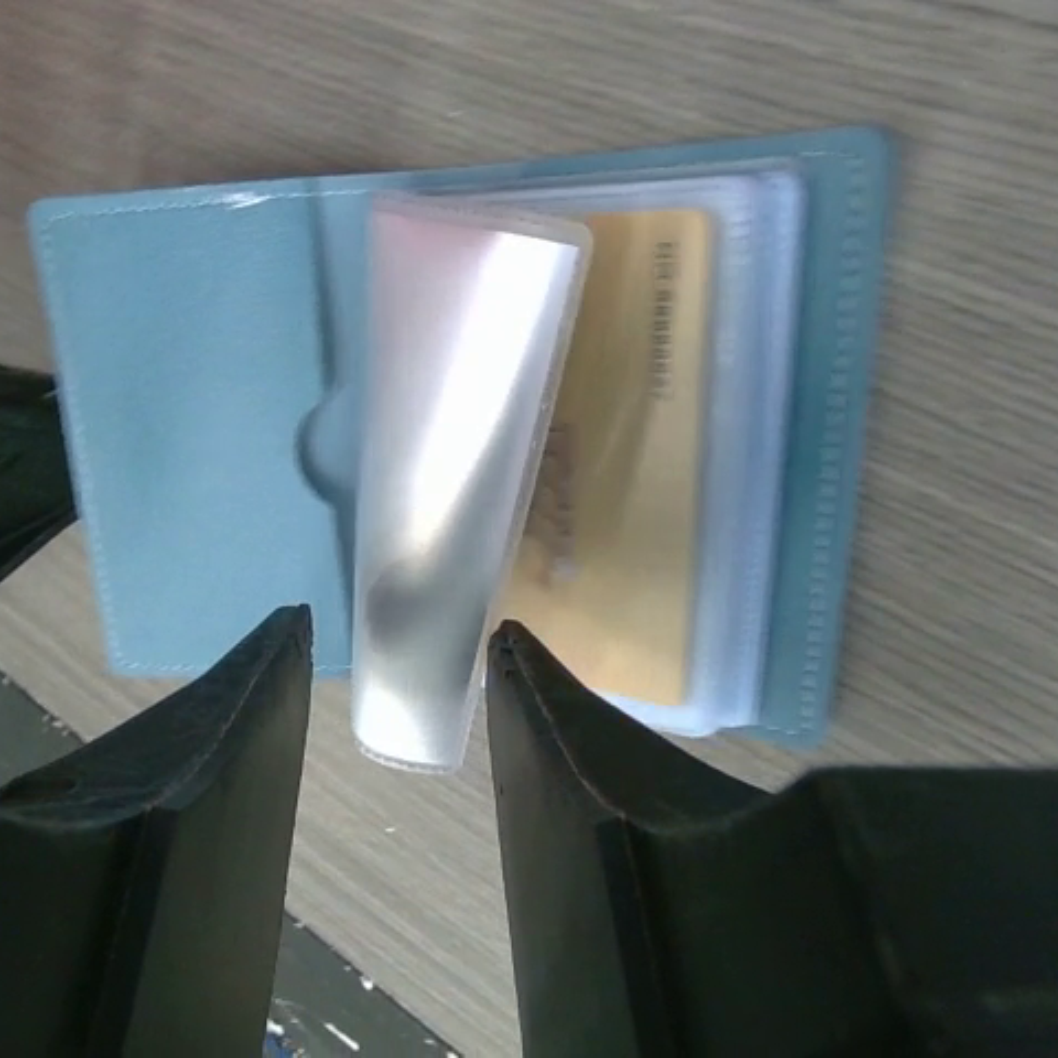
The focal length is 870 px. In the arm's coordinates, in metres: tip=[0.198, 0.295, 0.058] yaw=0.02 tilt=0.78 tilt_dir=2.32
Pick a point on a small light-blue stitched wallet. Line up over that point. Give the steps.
Small light-blue stitched wallet: at (210, 307)
Where the gripper would land: (399, 629)
Error right in the picture ≈ -0.048 m
Error up in the picture ≈ 0.052 m
Picture right, in the arm's axes = (cos(yaw), sin(yaw)) = (cos(0.02), sin(0.02)) = (1.000, 0.020)
Picture up, in the arm's axes = (-sin(yaw), cos(yaw)) = (-0.020, 1.000)
Move = error right * picture right + error up * picture up = -0.048 * (1.000, 0.020) + 0.052 * (-0.020, 1.000) = (-0.049, 0.051) m
New position = tip + move = (0.198, 0.295) + (-0.049, 0.051) = (0.149, 0.346) m
Length of the move = sqrt((-0.049)^2 + 0.051^2) = 0.071 m
Lined up to begin with (within 0.02 m)? 0.071 >= 0.02, so no
